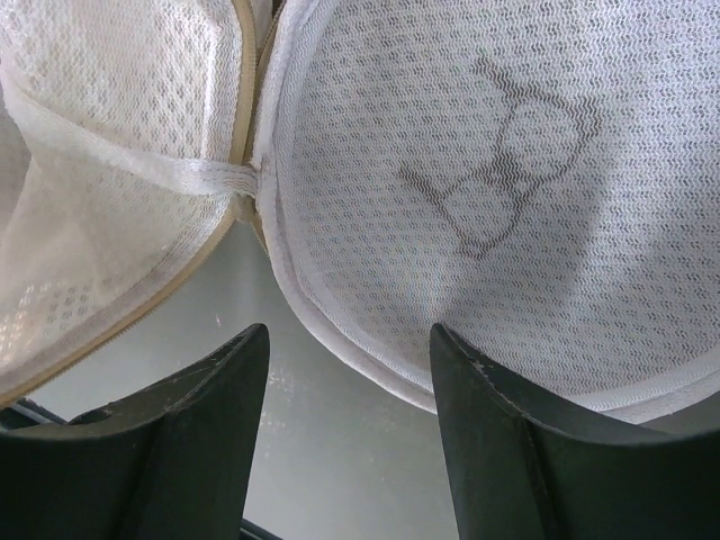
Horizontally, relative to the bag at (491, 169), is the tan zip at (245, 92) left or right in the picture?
Left
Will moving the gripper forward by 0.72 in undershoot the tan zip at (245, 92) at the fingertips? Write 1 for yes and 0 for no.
1
